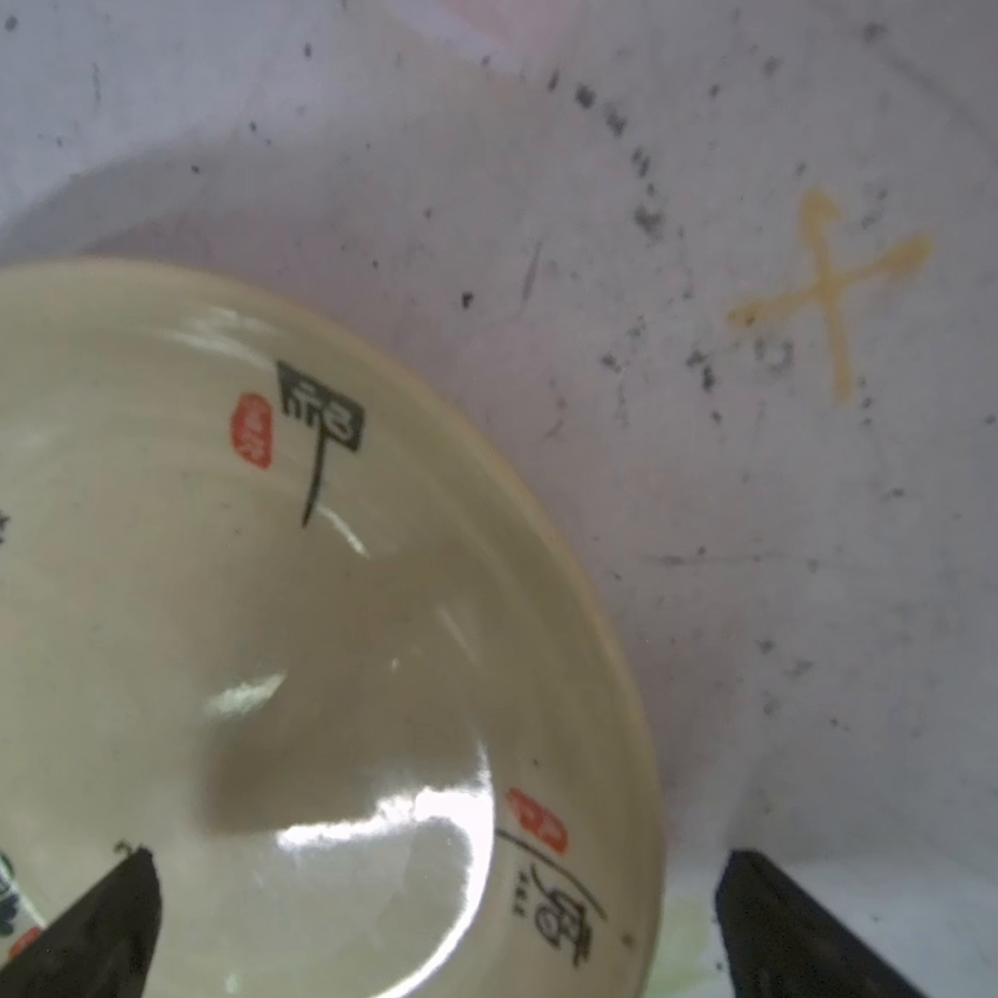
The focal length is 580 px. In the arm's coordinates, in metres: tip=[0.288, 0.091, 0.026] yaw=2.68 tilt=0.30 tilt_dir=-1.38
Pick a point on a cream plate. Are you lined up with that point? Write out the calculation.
Cream plate: at (182, 650)
Going straight down, the gripper lands at: (439, 862)
Offset right in the image: about -0.045 m
Offset up in the image: about 0.032 m
Image right, in the arm's axes = (cos(yaw), sin(yaw)) = (cos(2.68), sin(2.68)) = (-0.895, 0.445)
Image up, in the arm's axes = (-sin(yaw), cos(yaw)) = (-0.445, -0.895)
Move = offset right * image right + offset up * image up = -0.045 * (-0.895, 0.445) + 0.032 * (-0.445, -0.895) = (0.026, -0.049) m
Goal = tip + move = (0.288, 0.091) + (0.026, -0.049) = (0.314, 0.042) m
Distance to move = sqrt(0.026^2 + (-0.049)^2) = 0.055 m
Lined up (within 0.02 m)? 0.055 >= 0.02, so no
